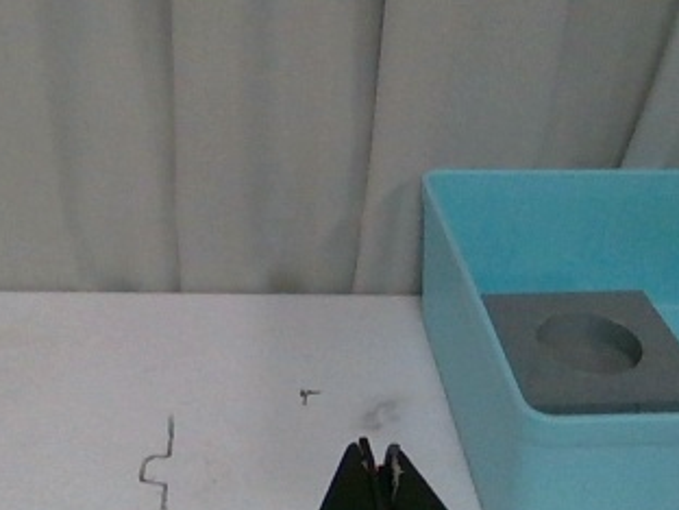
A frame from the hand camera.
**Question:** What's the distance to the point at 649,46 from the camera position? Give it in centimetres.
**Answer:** 52.5cm

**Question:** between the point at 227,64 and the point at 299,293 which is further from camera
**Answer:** the point at 299,293

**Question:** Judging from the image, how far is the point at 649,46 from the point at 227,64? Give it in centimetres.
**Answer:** 24.8cm

